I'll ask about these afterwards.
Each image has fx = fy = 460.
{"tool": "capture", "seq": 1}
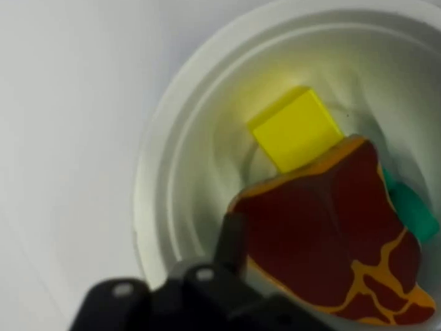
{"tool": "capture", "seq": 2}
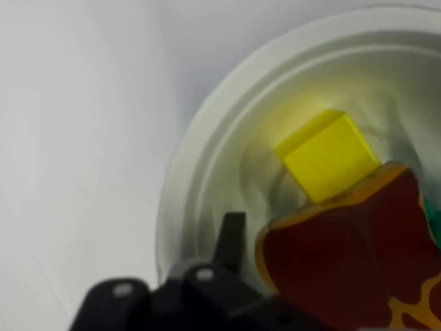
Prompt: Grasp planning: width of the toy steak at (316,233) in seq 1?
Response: Somewhere near 60 mm.

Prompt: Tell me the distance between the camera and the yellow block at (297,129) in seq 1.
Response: The depth is 190 mm.

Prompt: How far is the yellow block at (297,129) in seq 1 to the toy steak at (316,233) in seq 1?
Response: 44 mm

